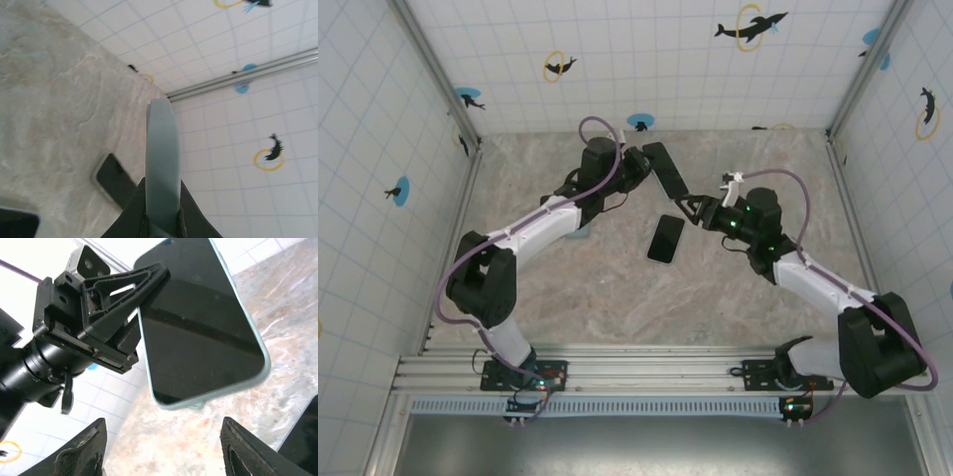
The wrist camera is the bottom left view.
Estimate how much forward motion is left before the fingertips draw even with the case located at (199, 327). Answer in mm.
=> ~52 millimeters
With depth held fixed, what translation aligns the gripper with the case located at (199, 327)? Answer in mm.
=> right: 22 millimeters, up: 35 millimeters
